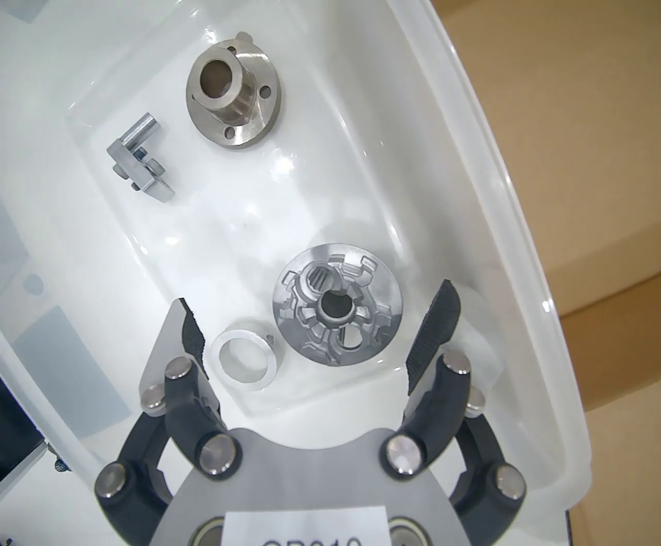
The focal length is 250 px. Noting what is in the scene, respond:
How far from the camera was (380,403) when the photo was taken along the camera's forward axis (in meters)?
0.177

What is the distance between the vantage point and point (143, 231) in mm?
176

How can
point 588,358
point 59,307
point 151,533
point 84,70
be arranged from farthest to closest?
1. point 59,307
2. point 84,70
3. point 588,358
4. point 151,533

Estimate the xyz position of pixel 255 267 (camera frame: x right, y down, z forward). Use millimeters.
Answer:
(-46, -2, 169)

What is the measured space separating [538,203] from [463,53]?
92mm

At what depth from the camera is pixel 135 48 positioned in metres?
0.146

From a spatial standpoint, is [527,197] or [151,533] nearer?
[151,533]

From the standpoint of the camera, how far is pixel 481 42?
12.2 cm

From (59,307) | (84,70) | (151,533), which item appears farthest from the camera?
(59,307)

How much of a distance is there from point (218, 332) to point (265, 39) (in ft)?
0.631

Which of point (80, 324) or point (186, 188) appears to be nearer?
point (186, 188)

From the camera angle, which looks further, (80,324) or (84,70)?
(80,324)

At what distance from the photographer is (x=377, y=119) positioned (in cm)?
13.6

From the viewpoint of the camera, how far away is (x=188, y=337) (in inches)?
3.71

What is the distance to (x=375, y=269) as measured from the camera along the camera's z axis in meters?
0.137

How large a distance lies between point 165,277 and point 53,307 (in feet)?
0.410

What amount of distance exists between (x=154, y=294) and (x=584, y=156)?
28.9 centimetres

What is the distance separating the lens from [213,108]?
12.4cm

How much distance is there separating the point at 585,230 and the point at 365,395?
170mm

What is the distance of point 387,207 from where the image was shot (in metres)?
0.146

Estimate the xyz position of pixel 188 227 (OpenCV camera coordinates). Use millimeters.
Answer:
(-93, -29, 170)

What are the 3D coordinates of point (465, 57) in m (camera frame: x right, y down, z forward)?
(0.076, -0.115, 0.124)
